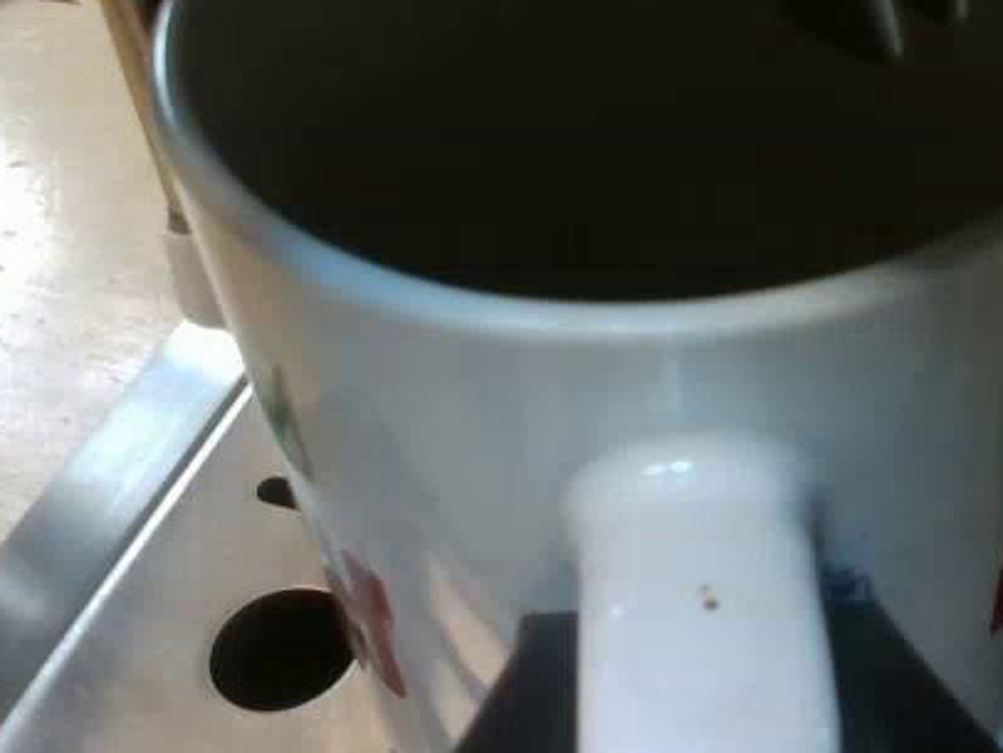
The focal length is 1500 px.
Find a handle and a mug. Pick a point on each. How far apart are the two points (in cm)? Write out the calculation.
Handle: pixel (707, 694), depth: about 8.8 cm
Mug: pixel (668, 319), depth: about 9.7 cm
Gap across the image: about 2.2 cm
Depth gap = 9.7 - 8.8 = 0.9 cm
Straight-line distance = sqrt(gap across the image^2 + depth gap^2) = sqrt(2.2^2 + 0.9^2) = 2.4 cm
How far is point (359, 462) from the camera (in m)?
0.116
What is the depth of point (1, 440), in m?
0.295
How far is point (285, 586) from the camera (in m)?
0.199
